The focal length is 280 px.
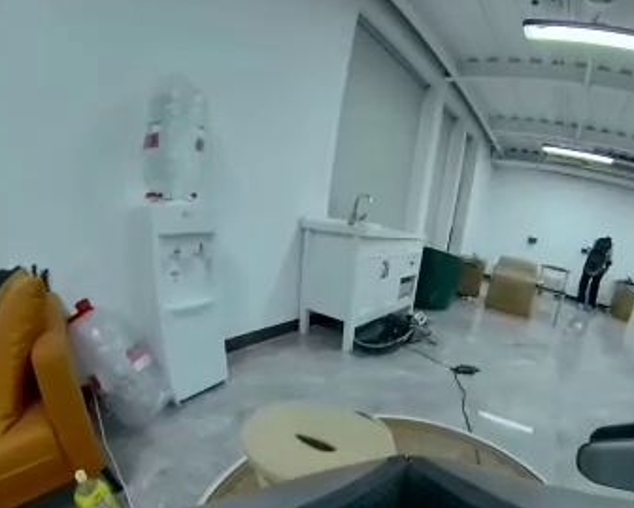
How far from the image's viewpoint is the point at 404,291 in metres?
2.35

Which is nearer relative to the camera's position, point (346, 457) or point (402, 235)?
point (346, 457)

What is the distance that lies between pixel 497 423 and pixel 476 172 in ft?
15.06

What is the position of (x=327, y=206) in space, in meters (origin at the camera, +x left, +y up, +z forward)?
(-0.072, 0.355, 2.216)

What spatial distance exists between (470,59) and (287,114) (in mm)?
2614

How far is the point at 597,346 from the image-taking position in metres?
1.98

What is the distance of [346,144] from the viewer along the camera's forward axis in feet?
7.96

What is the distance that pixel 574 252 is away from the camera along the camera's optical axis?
13.257 ft

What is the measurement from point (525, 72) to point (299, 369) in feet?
12.23

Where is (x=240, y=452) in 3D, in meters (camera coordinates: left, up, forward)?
(0.334, -0.722, 0.945)

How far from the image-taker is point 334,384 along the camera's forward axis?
1431 millimetres

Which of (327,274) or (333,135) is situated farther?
(333,135)

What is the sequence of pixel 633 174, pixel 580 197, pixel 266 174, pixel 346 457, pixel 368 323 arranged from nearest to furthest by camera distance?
1. pixel 346 457
2. pixel 266 174
3. pixel 368 323
4. pixel 633 174
5. pixel 580 197

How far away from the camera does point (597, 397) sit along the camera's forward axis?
1.12m

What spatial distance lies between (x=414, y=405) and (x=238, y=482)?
111.6 cm

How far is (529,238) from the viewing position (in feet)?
15.28

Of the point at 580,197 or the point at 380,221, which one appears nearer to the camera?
the point at 380,221

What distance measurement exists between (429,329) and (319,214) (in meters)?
1.35

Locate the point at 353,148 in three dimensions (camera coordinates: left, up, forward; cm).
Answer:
(-28.8, 92.6, 250.8)

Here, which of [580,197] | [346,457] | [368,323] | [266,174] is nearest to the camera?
[346,457]

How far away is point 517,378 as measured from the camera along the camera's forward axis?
1.45 metres

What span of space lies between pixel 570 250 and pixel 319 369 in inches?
213.39

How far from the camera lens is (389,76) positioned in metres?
2.70
